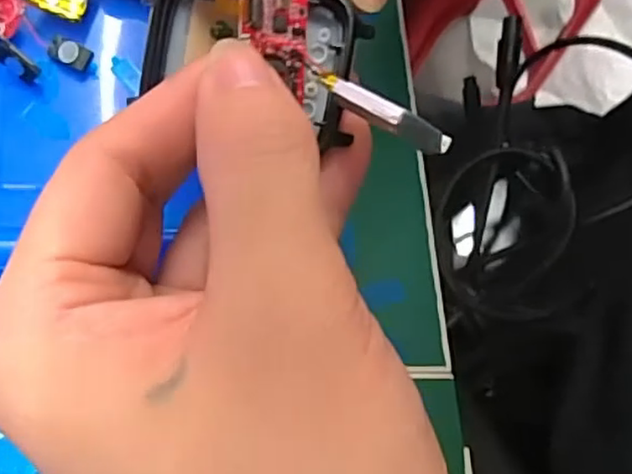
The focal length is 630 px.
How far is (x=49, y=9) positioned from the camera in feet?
0.701

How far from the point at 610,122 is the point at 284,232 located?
38.1 cm

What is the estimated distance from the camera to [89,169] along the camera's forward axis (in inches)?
4.47

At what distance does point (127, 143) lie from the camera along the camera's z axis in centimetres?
11.7

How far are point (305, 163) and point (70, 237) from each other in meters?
0.043

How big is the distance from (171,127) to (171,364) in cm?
4.8

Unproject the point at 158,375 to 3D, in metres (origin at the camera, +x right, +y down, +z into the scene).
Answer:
(-0.025, 0.021, 0.094)

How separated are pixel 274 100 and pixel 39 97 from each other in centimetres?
13.3

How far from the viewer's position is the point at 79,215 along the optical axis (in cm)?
10.9

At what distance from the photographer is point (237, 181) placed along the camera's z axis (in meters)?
0.100

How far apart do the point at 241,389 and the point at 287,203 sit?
30 mm

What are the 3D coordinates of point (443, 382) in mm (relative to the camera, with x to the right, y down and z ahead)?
(40, 48, 213)

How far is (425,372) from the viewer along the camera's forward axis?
214mm

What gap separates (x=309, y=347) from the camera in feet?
0.301

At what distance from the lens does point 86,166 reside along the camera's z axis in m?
0.114

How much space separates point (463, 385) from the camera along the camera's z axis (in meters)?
0.340

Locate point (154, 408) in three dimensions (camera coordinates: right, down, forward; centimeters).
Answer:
(-2.4, 2.6, 9.1)
